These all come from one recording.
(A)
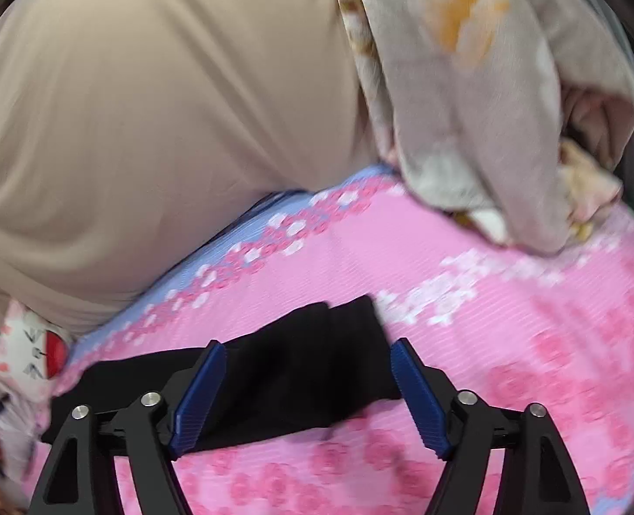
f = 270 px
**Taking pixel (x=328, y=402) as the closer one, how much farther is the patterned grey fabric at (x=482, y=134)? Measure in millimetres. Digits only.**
64

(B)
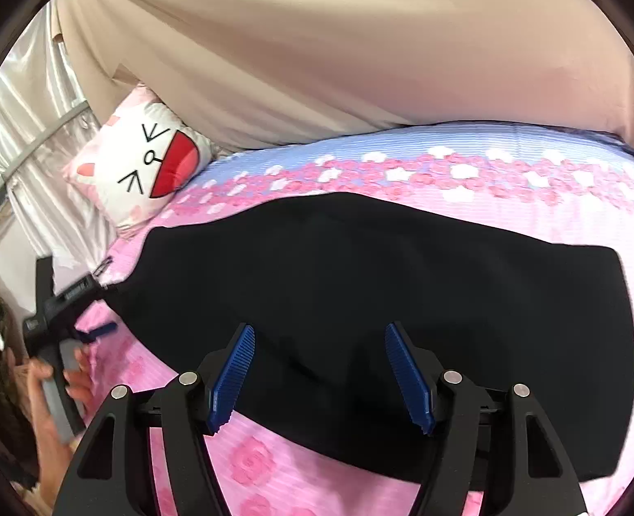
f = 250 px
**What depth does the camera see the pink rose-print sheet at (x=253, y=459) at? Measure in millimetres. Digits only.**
128

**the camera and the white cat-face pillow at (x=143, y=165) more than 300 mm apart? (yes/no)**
yes

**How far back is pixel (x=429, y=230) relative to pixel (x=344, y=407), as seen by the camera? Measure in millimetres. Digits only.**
68

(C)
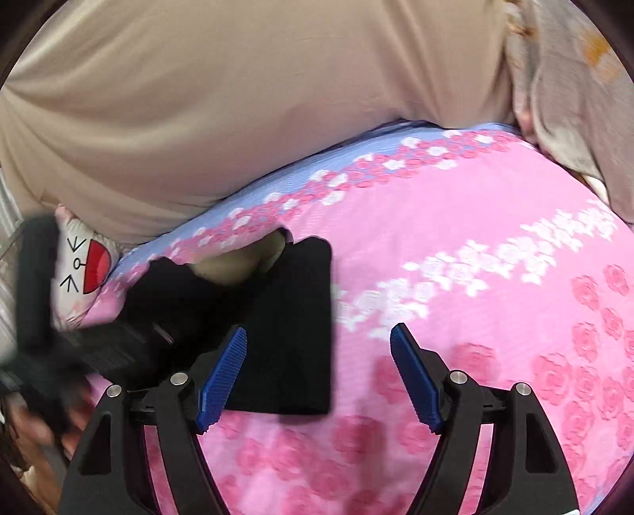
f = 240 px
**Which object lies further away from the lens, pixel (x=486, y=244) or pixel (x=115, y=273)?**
pixel (x=115, y=273)

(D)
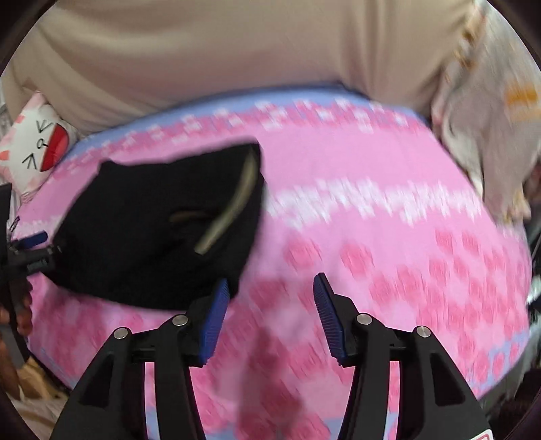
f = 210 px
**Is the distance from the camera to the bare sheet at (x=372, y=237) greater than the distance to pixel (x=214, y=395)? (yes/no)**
yes

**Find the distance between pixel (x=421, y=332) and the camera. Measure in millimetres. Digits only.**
59

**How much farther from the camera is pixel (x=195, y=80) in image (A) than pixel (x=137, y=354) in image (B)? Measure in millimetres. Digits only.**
122

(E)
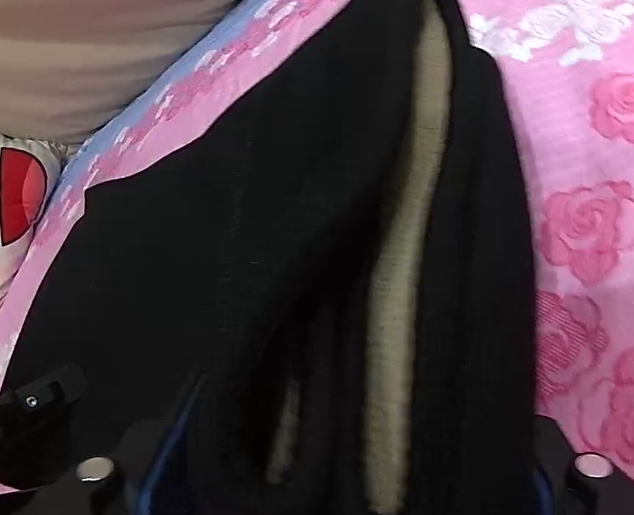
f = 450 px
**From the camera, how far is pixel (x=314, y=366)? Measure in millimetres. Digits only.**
99

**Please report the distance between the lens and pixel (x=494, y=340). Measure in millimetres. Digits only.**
92

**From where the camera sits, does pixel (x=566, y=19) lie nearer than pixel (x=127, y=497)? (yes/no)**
no

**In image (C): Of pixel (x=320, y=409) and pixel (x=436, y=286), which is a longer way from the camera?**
pixel (x=436, y=286)

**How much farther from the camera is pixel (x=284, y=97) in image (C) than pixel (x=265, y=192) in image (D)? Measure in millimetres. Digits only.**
85

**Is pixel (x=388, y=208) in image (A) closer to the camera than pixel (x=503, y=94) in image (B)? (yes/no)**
no

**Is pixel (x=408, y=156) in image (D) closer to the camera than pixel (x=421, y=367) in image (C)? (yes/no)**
no

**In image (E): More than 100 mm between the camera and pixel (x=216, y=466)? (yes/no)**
no

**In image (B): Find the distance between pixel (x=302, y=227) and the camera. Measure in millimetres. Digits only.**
249

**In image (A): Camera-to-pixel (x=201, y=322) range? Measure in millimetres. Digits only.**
402

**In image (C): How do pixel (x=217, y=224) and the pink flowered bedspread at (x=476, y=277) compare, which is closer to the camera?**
pink flowered bedspread at (x=476, y=277)

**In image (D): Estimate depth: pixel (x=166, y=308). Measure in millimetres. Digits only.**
169

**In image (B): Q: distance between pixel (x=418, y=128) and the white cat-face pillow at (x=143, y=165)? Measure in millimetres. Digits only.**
621

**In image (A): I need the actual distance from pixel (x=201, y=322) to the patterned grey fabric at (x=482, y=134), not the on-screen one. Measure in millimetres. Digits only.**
500

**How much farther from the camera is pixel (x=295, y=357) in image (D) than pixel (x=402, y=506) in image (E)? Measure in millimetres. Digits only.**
71

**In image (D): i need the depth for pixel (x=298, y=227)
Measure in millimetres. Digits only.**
232

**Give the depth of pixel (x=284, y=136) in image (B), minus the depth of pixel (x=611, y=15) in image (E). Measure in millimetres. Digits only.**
346

